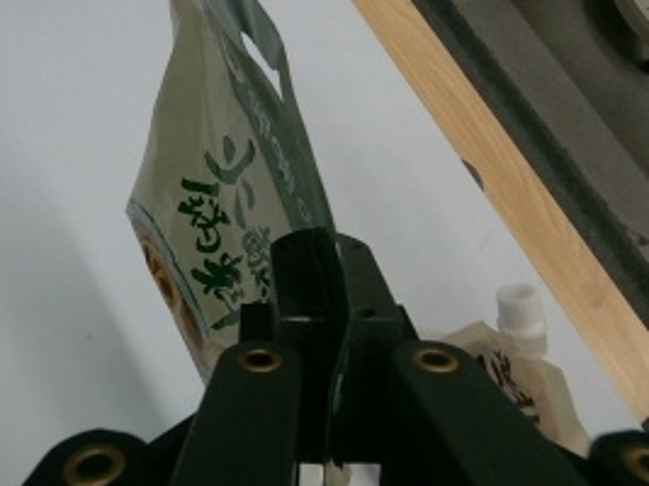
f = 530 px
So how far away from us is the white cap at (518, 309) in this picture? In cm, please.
22.6 cm
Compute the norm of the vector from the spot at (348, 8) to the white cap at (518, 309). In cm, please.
35.2 cm
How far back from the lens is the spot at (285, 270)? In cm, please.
9.4 cm
